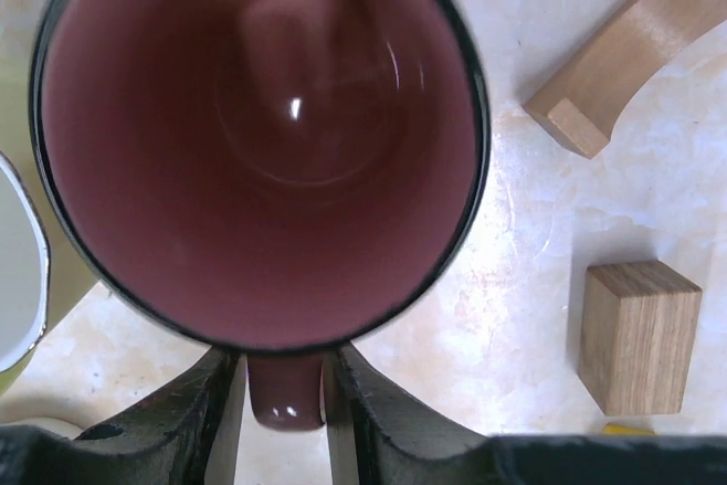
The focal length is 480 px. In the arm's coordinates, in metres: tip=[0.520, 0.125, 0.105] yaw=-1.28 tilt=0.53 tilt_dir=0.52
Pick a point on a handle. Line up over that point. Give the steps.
Handle: at (285, 393)
Where the gripper would land: (283, 334)
Gap right in the image ≈ 0.005 m
Gap up in the image ≈ -0.004 m
Image right, in the arm's axes = (cos(yaw), sin(yaw)) = (cos(-1.28), sin(-1.28)) = (0.287, -0.958)
Image up, in the arm's axes = (-sin(yaw), cos(yaw)) = (0.958, 0.287)
Move = gap right · image right + gap up · image up = 0.005 · (0.287, -0.958) + (-0.004) · (0.958, 0.287) = (-0.002, -0.006) m
New position = tip + move = (0.520, 0.125) + (-0.002, -0.006) = (0.518, 0.119) m
Distance to move = √((-0.002)² + (-0.006)²) = 0.006 m
Lined up before moving (within 0.02 m)? 0.006 < 0.02, so yes
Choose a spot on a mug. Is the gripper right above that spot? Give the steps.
Mug: at (259, 166)
Where the gripper would land: (283, 334)
Gap right in the image ≈ -0.015 m
Gap up in the image ≈ 0.045 m
Image right, in the arm's axes = (cos(yaw), sin(yaw)) = (cos(-1.28), sin(-1.28)) = (0.287, -0.958)
Image up, in the arm's axes = (-sin(yaw), cos(yaw)) = (0.958, 0.287)
Move = gap right · image right + gap up · image up = -0.015 · (0.287, -0.958) + 0.045 · (0.958, 0.287) = (0.039, 0.027) m
New position = tip + move = (0.520, 0.125) + (0.039, 0.027) = (0.559, 0.152) m
Distance to move = √(0.039² + 0.027²) = 0.047 m
Lined up (within 0.02 m)? 0.047 ≥ 0.02, so no
